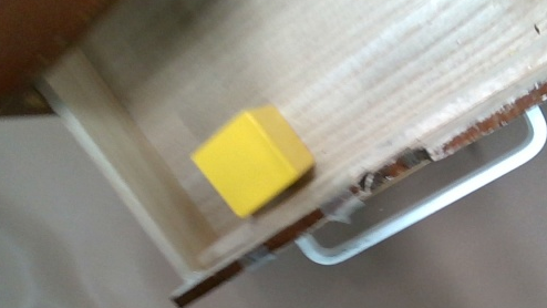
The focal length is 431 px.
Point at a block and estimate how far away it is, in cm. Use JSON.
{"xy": [252, 158], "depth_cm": 25.6}
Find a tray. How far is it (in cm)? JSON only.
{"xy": [413, 48], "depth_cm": 26.6}
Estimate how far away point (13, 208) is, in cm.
51.5
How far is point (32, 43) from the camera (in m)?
0.217
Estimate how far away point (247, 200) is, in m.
0.264
